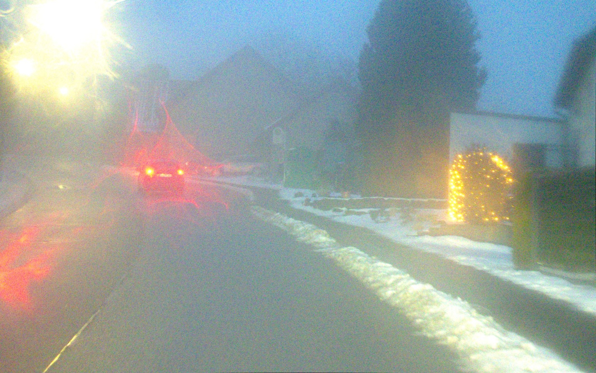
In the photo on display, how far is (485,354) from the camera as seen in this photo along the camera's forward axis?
8579 millimetres

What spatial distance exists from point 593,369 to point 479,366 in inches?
34.5

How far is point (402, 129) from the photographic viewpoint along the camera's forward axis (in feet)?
129

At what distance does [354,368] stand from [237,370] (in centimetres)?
91

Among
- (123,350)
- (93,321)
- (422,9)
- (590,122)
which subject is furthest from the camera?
(422,9)

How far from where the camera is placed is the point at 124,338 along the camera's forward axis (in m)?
9.34

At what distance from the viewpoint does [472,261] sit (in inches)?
681

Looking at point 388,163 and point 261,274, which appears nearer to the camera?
point 261,274

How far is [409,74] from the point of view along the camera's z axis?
38.8 meters

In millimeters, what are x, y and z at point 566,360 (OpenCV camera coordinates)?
(2087, 1364, 8213)

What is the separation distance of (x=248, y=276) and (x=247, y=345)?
565 cm

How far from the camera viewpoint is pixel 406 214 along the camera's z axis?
27.9 m

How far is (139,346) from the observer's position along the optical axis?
9130mm

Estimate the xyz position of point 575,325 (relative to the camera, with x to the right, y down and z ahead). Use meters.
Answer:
(2.70, 1.36, 10.26)

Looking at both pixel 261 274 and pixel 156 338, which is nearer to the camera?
pixel 156 338

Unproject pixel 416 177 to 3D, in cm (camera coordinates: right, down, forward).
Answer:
(442, -18, 3916)

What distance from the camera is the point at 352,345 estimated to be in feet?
30.9

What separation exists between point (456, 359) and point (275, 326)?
2.09 m

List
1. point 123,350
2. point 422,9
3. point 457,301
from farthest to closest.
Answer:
1. point 422,9
2. point 457,301
3. point 123,350

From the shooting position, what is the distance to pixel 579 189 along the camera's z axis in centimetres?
1542

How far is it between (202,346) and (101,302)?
122 inches

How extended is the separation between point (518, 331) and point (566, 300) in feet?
9.59

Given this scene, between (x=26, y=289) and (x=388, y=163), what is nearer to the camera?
(x=26, y=289)
